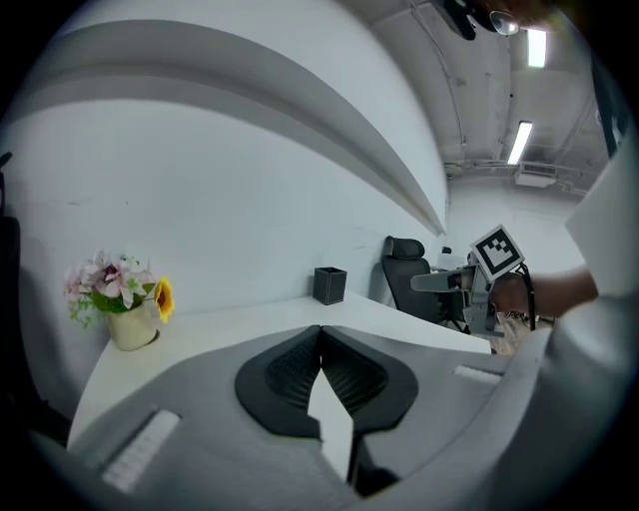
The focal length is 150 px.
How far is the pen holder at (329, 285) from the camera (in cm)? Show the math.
Physical size: about 11.8 cm
Edges: (312, 283), (344, 288)
Size in the image = sqrt((344 - 312)^2 + (288 - 283)^2) = 32 px
Depth = focal length * physical size / size in the image = 150 * 11.8 / 32 = 55.3 cm
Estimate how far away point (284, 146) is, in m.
0.43
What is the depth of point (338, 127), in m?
0.53
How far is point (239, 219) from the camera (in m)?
0.39
